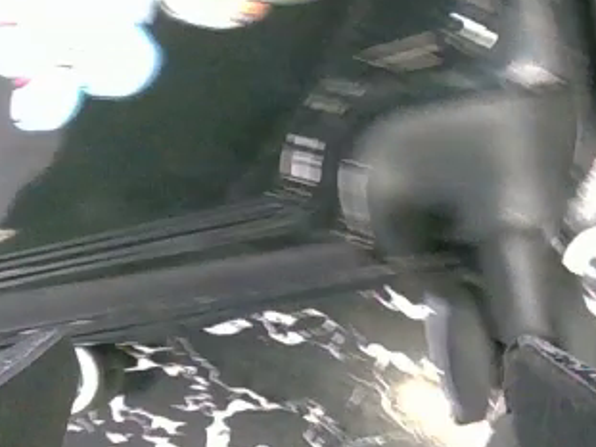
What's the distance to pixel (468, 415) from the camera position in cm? 25.9
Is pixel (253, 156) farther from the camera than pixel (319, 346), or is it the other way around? pixel (319, 346)
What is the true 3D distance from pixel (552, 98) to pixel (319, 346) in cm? 27.3
